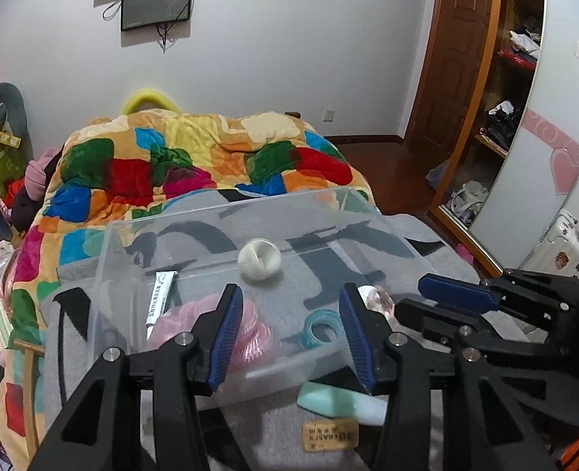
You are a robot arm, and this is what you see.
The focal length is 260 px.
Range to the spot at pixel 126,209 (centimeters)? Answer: It's roughly 52.2 centimeters from the lens.
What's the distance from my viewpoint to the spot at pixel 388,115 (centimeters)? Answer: Roughly 206.5 centimeters.
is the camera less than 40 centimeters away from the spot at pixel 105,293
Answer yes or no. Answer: Yes.
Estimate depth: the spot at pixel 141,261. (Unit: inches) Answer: 9.0 inches, roughly.
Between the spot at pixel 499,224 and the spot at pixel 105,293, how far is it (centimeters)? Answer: 148.5 centimeters
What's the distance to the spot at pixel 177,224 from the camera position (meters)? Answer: Depth: 0.219 meters.
